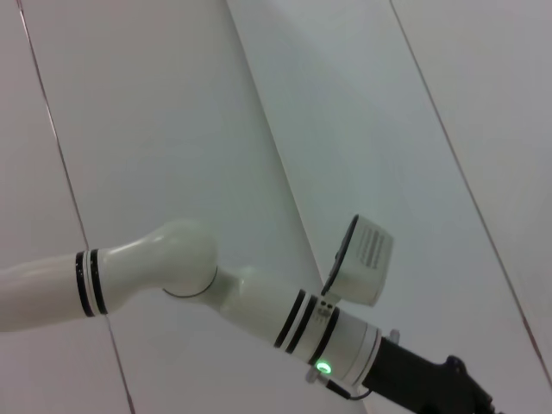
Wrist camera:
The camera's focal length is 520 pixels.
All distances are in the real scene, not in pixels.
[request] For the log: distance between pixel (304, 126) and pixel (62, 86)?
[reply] About 17.1 in.
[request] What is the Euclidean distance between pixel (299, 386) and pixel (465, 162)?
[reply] 20.0 in or so.
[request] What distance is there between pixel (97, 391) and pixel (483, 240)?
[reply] They're about 23.8 in apart.
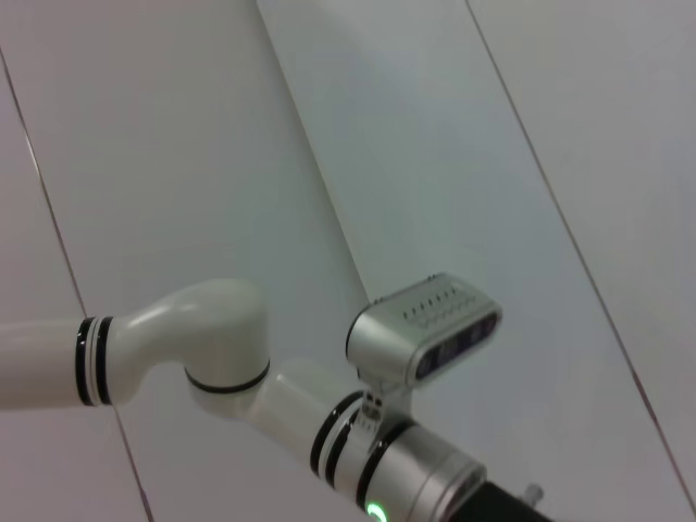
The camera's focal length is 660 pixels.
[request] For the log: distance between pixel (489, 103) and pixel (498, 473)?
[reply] About 18.7 in.
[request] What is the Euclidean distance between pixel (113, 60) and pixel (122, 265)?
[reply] 12.4 in or so.
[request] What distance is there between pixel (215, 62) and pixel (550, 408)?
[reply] They're about 28.2 in apart.
